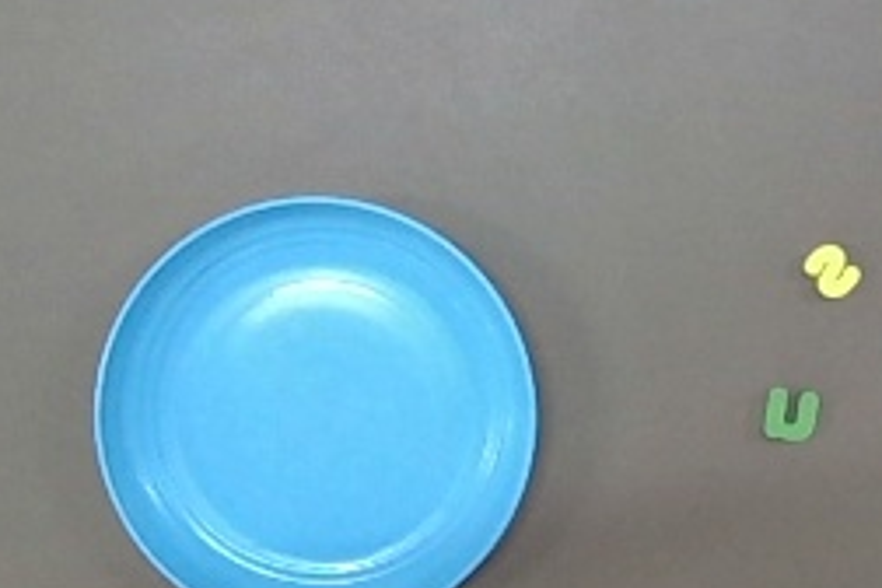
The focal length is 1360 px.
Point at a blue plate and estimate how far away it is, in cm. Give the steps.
Pixel: (313, 418)
Edge pixels: (161, 261), (471, 570)
Apparent span = √((471 − 161)² + (570 − 261)²) = 438 px
Actual span ≈ 19.7 cm
Depth = focal length × actual span / apparent span = 1360 × 19.7 / 438 = 61.2 cm
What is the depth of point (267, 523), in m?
0.626
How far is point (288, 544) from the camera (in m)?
0.627
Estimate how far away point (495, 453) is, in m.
0.622
